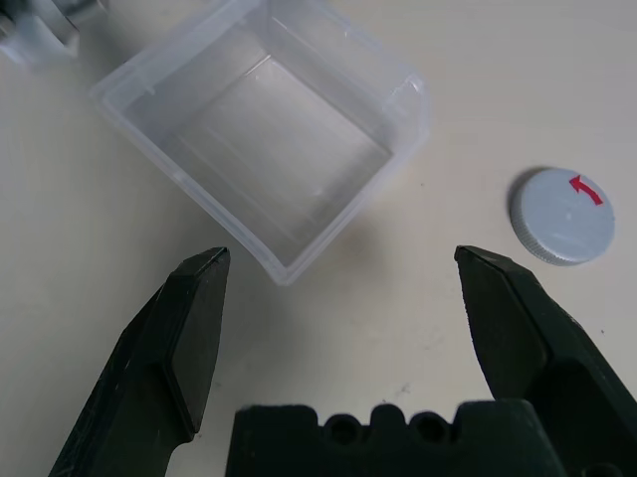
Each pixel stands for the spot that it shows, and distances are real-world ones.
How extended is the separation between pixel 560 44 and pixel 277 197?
190 mm

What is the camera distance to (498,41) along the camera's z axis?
8.81 inches

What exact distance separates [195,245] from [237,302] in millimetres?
33

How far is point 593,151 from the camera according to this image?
20.6 centimetres

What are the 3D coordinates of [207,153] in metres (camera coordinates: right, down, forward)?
(-0.051, -0.042, 0.191)

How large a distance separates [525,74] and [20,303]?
0.278 meters

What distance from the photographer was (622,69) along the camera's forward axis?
0.223 meters

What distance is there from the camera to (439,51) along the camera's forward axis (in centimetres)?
22.0

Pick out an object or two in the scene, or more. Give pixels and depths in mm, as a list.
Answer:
- box (265, 150): 194 mm

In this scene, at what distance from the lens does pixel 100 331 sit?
168mm

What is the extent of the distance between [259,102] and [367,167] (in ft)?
0.214

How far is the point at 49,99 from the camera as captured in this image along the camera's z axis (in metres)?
0.200

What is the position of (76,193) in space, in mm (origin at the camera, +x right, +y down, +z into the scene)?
(-112, -22, 186)

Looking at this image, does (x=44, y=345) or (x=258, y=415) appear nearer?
(x=258, y=415)

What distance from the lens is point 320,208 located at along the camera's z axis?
18.7 centimetres

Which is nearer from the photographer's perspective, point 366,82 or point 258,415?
point 258,415

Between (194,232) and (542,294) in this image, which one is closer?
(542,294)

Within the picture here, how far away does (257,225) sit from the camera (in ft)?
0.595
